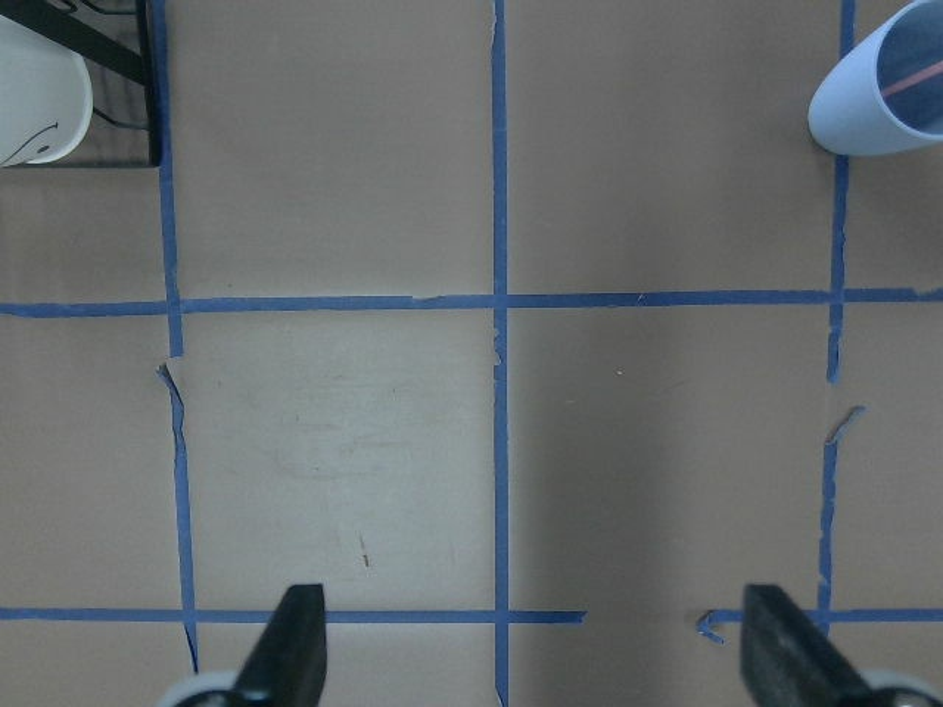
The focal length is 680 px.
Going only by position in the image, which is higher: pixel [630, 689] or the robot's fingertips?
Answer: the robot's fingertips
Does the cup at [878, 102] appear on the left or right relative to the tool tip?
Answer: right
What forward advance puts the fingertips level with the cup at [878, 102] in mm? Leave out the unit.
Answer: 242
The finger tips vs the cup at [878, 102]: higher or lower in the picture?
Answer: lower
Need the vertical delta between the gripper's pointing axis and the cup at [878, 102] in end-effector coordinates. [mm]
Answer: 173 up
